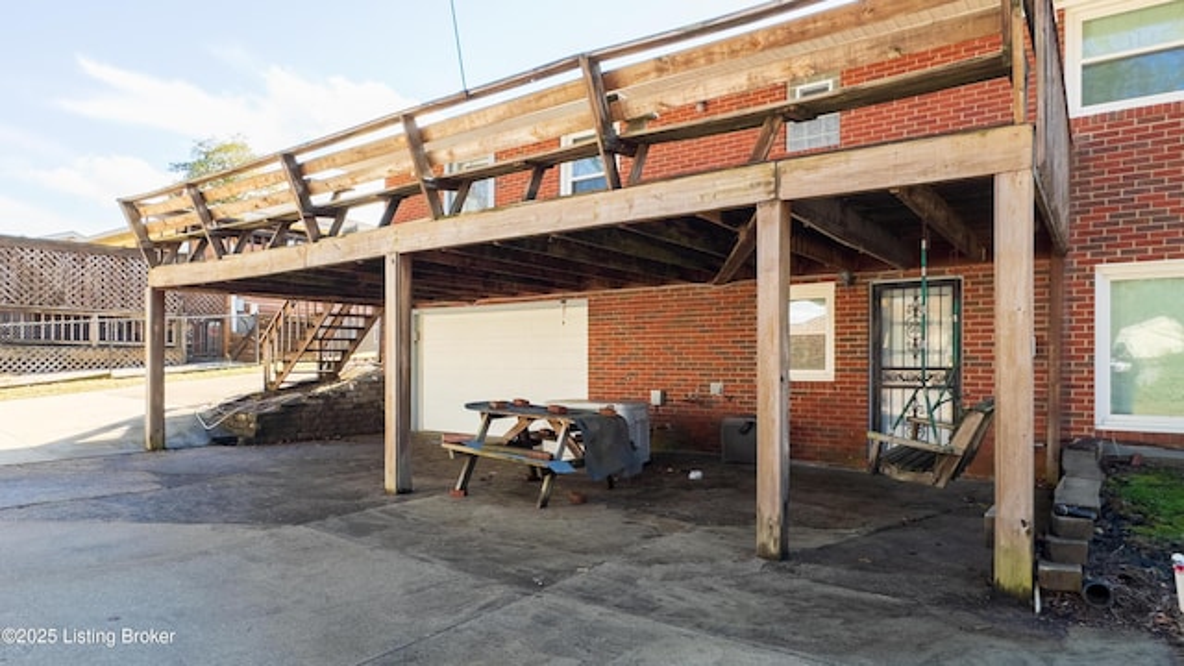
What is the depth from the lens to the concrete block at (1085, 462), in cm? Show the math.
Edge pixels: (1061, 464), (1100, 465)
Physical size across the line of sight ≈ 32.5 cm
Size in the image = √((1100 − 1061)² + (465 − 464)²) = 39 px
Focal length ≈ 710 px
Depth = focal length × physical size / size in the image = 710 × 32.5 / 39 = 591.7 cm
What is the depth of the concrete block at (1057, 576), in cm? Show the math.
Edge pixels: (1036, 573), (1083, 579)
Physical size across the line of sight ≈ 24.9 cm
Size in the image = √((1083 − 1036)² + (579 − 573)²) = 47 px
Depth = focal length × physical size / size in the image = 710 × 24.9 / 47 = 376.1 cm
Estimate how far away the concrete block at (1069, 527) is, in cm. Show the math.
Edge pixels: (1050, 525), (1094, 530)
Physical size across the line of sight ≈ 25.2 cm
Size in the image = √((1094 − 1050)² + (530 − 525)²) = 44 px
Depth = focal length × physical size / size in the image = 710 × 25.2 / 44 = 406.6 cm
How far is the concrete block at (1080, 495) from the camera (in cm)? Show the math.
Edge pixels: (1054, 490), (1100, 497)
Physical size across the line of sight ≈ 30.9 cm
Size in the image = √((1100 − 1054)² + (497 − 490)²) = 47 px
Depth = focal length × physical size / size in the image = 710 × 30.9 / 47 = 466.8 cm
